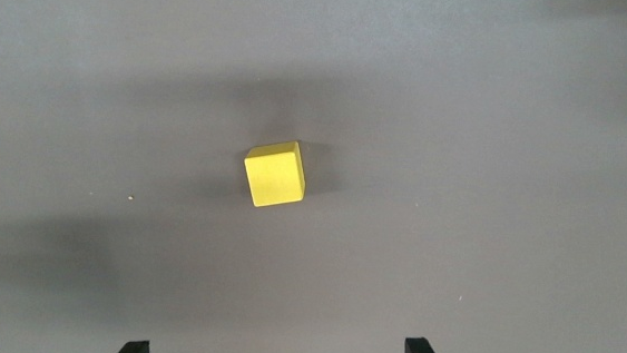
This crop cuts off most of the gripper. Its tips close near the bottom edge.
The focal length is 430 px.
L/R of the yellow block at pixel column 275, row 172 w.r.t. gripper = left
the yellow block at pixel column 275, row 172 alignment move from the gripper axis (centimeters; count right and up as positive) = (-1.7, 4.7)
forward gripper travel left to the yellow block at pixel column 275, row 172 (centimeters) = 25.8
